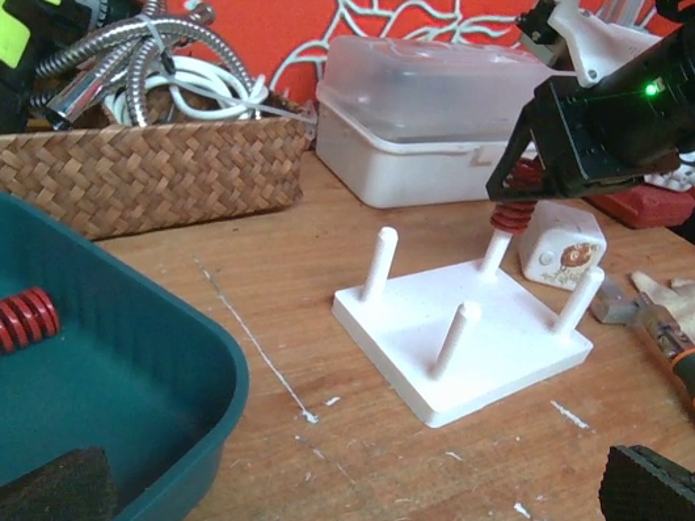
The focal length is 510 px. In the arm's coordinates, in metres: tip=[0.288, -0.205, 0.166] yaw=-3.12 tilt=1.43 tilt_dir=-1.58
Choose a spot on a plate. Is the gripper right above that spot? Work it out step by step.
Plate: at (500, 344)
Going straight down, the gripper lands: below the image
Error right in the image ≈ 0.126 m
Error up in the image ≈ 0.216 m
Image right, in the arm's axes = (cos(yaw), sin(yaw)) = (cos(-3.12), sin(-3.12)) = (-1.000, -0.022)
Image up, in the arm's axes = (-sin(yaw), cos(yaw)) = (0.022, -1.000)
Move = error right × image right + error up × image up = 0.126 × (-1.000, -0.022) + 0.216 × (0.022, -1.000) = (-0.121, -0.219) m
Target = tip + move = (0.288, -0.205) + (-0.121, -0.219) = (0.167, -0.424) m
Length of the move = √((-0.121)² + (-0.219)²) = 0.250 m
Lined up (within 0.02 m)? 0.250 ≥ 0.02, so no
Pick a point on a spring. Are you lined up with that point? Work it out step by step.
Spring: at (506, 218)
Going straight down, the gripper lands: below the image
Error right in the image ≈ 0.127 m
Error up in the image ≈ 0.292 m
Image right, in the arm's axes = (cos(yaw), sin(yaw)) = (cos(-3.12), sin(-3.12)) = (-1.000, -0.022)
Image up, in the arm's axes = (-sin(yaw), cos(yaw)) = (0.022, -1.000)
Move = error right × image right + error up × image up = 0.127 × (-1.000, -0.022) + 0.292 × (0.022, -1.000) = (-0.121, -0.295) m
Target = tip + move = (0.288, -0.205) + (-0.121, -0.295) = (0.167, -0.500) m
Length of the move = √((-0.121)² + (-0.295)²) = 0.319 m
Lined up (within 0.02 m)? 0.319 ≥ 0.02, so no
